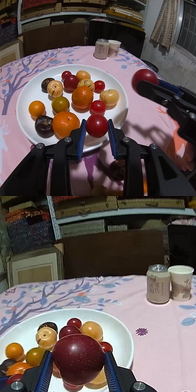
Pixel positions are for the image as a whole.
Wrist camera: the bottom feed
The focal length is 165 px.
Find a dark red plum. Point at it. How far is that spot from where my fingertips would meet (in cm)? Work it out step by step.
Where the fingertips would meet: at (80, 358), depth ≈ 12.9 cm
Dark red plum: at (78, 358), depth ≈ 10.6 cm
Forward = object depth - fingertip depth = 10.6 - 12.9 = -2.3 cm
Right of the fingertips ≈ -0.1 cm
Down from the fingertips ≈ -0.7 cm
Distance = √(forward² + right² + down²) = √((-2.3)² + (-0.1)² + (-0.7)²) = 2.4 cm
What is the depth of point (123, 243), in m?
1.154
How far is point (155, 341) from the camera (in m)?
0.279
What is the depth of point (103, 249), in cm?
122.8
